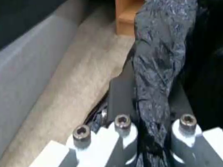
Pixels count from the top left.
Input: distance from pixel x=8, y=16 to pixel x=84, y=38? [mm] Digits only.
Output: 460
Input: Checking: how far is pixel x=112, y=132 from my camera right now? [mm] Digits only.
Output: 88
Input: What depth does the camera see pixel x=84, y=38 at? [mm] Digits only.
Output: 952
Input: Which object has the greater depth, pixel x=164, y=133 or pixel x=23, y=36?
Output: pixel x=23, y=36
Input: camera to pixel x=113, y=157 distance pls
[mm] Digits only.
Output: 81
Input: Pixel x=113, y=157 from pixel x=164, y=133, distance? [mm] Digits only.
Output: 27
